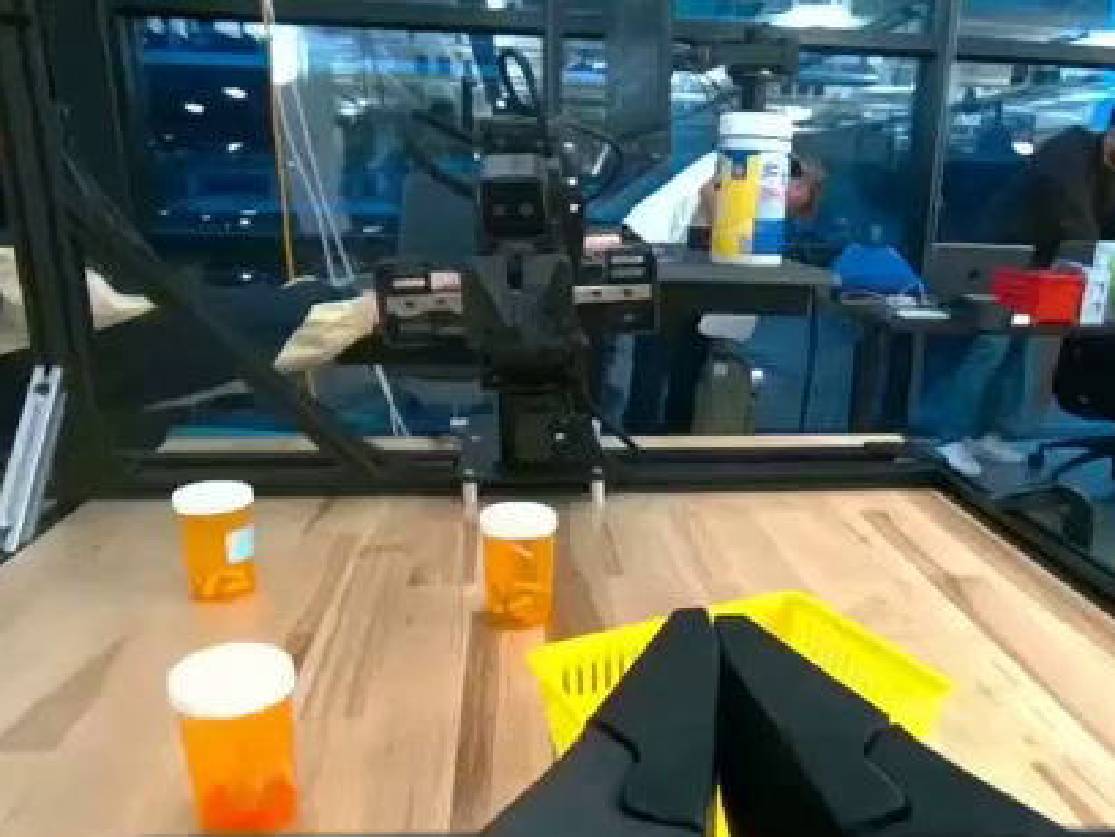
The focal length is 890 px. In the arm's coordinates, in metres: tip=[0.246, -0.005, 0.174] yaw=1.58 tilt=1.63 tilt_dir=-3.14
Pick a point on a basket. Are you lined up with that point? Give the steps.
Basket: pixel (579, 666)
Where the gripper would land if it went straight down: below the image
Gap right in the image ≈ -0.036 m
Gap up in the image ≈ 0.252 m
Image right, in the arm's axes = (cos(yaw), sin(yaw)) = (cos(1.58), sin(1.58)) = (-0.009, 1.000)
Image up, in the arm's axes = (-sin(yaw), cos(yaw)) = (-1.000, -0.009)
Move = gap right × image right + gap up × image up = -0.036 × (-0.009, 1.000) + 0.252 × (-1.000, -0.009) = (-0.252, -0.038) m
Goal = tip + move = (0.246, -0.005) + (-0.252, -0.038) = (-0.006, -0.043) m
Length of the move = √((-0.252)² + (-0.038)²) = 0.255 m
Lined up (within 0.02 m)? 0.255 ≥ 0.02, so no
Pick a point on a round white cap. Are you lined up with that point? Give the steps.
Round white cap: pixel (519, 519)
Where the gripper would land if it went straight down: below the image
Gap right in the image ≈ -0.079 m
Gap up in the image ≈ 0.396 m
Image right, in the arm's axes = (cos(yaw), sin(yaw)) = (cos(1.58), sin(1.58)) = (-0.009, 1.000)
Image up, in the arm's axes = (-sin(yaw), cos(yaw)) = (-1.000, -0.009)
Move = gap right × image right + gap up × image up = -0.079 × (-0.009, 1.000) + 0.396 × (-1.000, -0.009) = (-0.395, -0.083) m
Goal = tip + move = (0.246, -0.005) + (-0.395, -0.083) = (-0.149, -0.088) m
Length of the move = √((-0.395)² + (-0.083)²) = 0.404 m
Lined up (within 0.02 m)? 0.404 ≥ 0.02, so no
